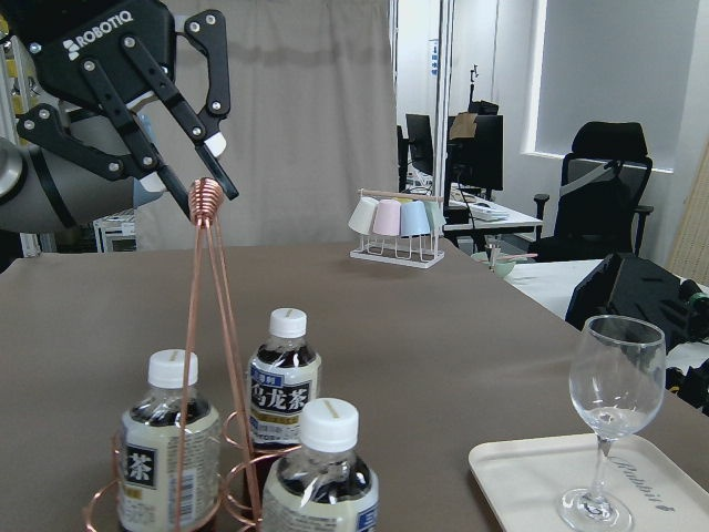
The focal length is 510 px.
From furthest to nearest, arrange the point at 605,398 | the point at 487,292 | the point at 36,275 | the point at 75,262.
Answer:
the point at 75,262, the point at 36,275, the point at 487,292, the point at 605,398

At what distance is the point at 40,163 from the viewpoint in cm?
62.4

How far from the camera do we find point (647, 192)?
319.2cm

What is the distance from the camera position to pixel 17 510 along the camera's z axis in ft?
1.673

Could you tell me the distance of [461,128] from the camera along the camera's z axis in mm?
2378

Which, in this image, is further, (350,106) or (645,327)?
(350,106)

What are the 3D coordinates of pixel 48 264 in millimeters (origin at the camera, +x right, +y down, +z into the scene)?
(-811, 0, 1348)

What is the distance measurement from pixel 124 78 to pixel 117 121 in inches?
0.99

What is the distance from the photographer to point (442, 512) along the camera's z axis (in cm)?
50.7

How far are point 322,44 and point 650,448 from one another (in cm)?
180.0

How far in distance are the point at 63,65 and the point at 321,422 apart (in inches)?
9.78

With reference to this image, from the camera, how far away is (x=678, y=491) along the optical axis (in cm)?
53.1

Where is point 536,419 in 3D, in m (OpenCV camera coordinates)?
(0.234, 0.201, 0.663)

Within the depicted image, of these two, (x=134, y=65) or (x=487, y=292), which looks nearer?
(x=134, y=65)

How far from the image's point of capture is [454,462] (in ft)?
1.906

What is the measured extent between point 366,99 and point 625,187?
6.301 feet

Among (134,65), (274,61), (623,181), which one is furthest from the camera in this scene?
(623,181)

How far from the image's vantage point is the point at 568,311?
3.238ft

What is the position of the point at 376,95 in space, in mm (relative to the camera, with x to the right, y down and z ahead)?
(81, -672, 2045)

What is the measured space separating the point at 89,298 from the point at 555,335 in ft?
3.104

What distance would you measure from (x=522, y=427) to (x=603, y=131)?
2.969m

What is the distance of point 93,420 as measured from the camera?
662mm

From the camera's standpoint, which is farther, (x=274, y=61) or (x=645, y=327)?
(x=274, y=61)
